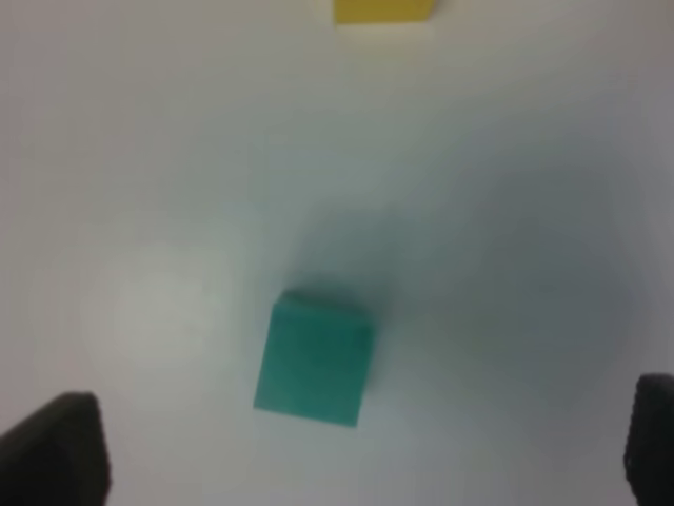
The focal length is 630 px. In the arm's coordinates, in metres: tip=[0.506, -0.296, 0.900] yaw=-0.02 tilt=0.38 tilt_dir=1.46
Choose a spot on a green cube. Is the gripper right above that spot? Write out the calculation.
Green cube: at (315, 359)
Spot straight below the gripper: (335, 335)
Error right in the image ≈ -0.008 m
Error up in the image ≈ -0.009 m
Image right, in the arm's axes = (cos(yaw), sin(yaw)) = (cos(-0.02), sin(-0.02)) = (1.000, -0.020)
Image up, in the arm's axes = (-sin(yaw), cos(yaw)) = (0.020, 1.000)
Move = error right × image right + error up × image up = -0.008 × (1.000, -0.020) + (-0.009) × (0.020, 1.000) = (-0.008, -0.009) m
Target = tip + move = (0.506, -0.296) + (-0.008, -0.009) = (0.498, -0.305) m
Distance to move = √((-0.008)² + (-0.009)²) = 0.012 m
Lined up (within 0.02 m)? 0.012 < 0.02, so yes
